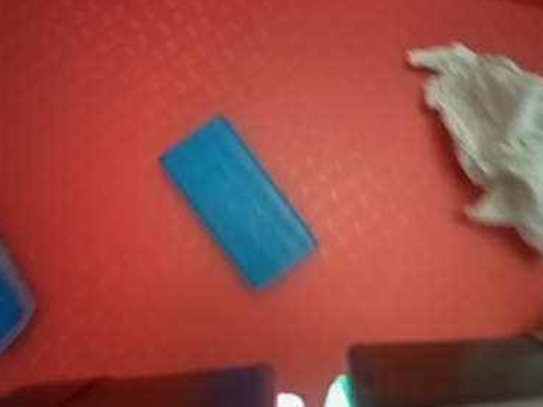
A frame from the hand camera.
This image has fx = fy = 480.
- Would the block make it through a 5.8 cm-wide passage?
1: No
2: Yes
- 2
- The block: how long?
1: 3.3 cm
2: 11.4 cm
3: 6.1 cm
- 3
